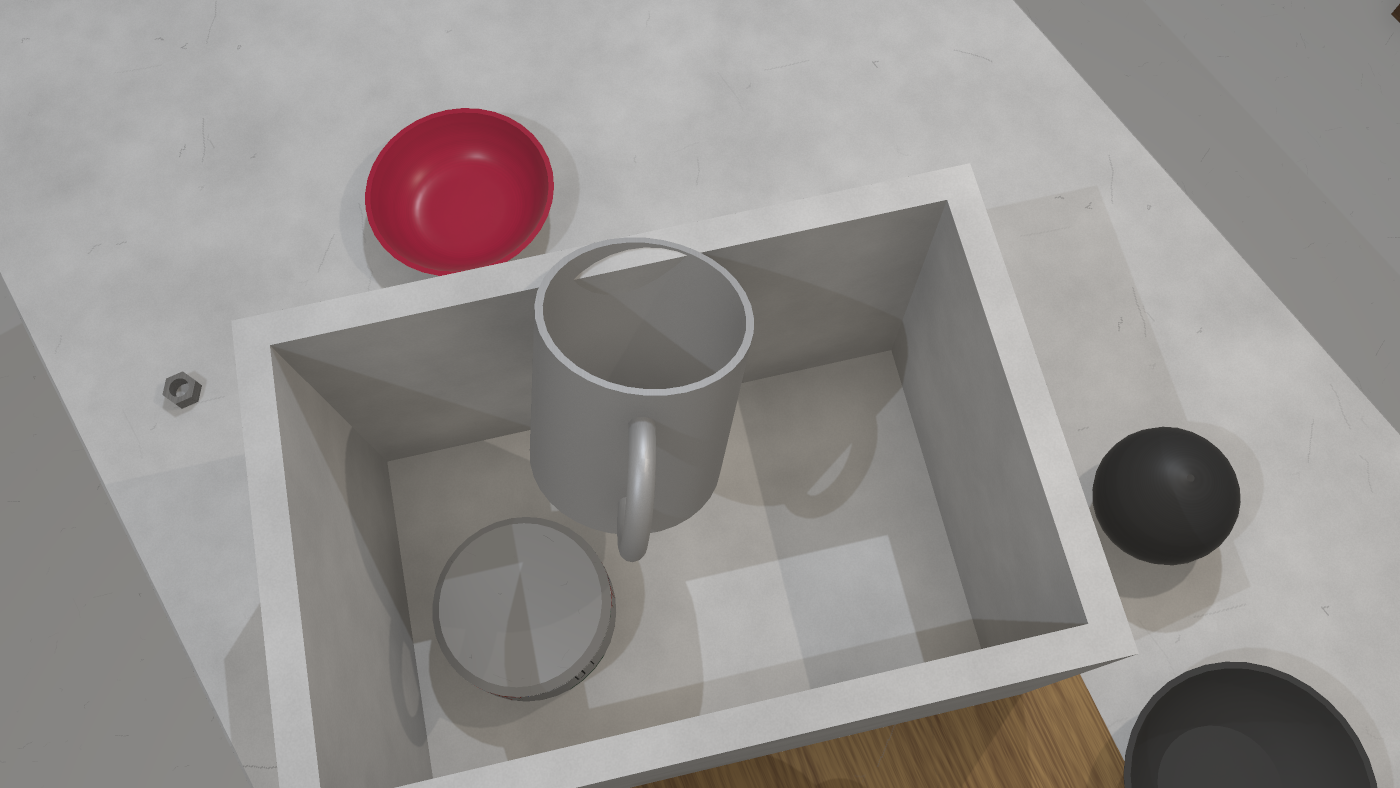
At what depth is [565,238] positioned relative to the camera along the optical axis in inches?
25.85

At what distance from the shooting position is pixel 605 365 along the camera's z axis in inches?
20.27

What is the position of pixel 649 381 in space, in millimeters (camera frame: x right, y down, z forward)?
(-23, -6, 524)

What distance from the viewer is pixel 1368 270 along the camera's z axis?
1607 millimetres

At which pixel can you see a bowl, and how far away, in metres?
[459,191], 0.663 metres

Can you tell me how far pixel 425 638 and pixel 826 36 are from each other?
16.19 inches

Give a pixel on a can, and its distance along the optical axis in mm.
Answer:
(524, 609), 551 mm

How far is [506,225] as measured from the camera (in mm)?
655

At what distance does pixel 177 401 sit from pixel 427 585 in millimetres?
170

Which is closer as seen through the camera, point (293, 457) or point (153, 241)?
point (293, 457)

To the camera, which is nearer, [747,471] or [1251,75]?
[747,471]

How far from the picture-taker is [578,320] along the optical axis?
1.584 ft

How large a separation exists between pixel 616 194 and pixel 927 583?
0.901 ft

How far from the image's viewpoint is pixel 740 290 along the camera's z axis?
0.45 metres

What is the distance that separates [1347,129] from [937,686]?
1.60 meters

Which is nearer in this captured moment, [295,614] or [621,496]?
[295,614]

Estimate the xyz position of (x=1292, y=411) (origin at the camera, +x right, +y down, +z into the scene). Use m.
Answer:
(0.311, 0.009, 0.615)

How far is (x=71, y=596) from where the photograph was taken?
149.7cm

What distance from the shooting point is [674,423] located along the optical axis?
1.401ft
